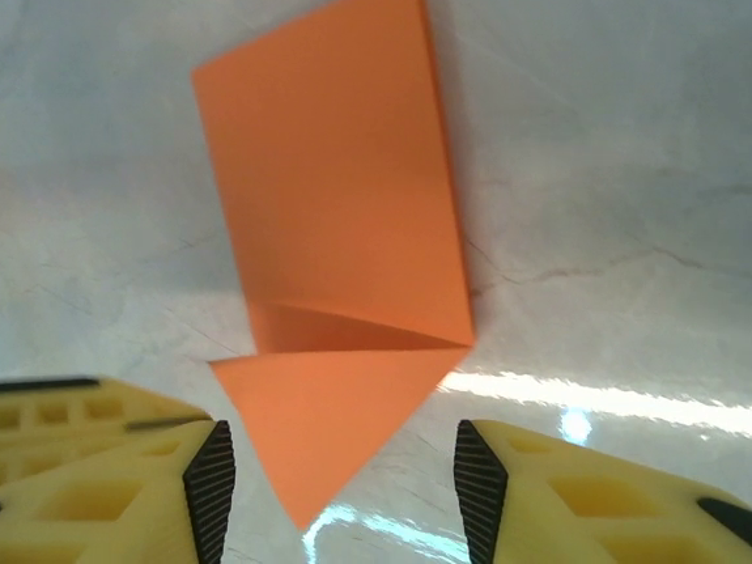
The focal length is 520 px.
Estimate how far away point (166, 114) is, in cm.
20.7
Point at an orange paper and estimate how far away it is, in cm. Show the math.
Pixel: (322, 119)
Edges: (296, 20), (360, 466)
Span in the image = √((360 - 296)² + (466 - 20)²) = 451 px
Real span ≈ 15.3 cm
Distance from the camera = focal length · real span / span in the image = 520 · 15.3 / 451 = 17.6 cm
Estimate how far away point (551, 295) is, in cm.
13.3
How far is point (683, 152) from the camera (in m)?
0.108
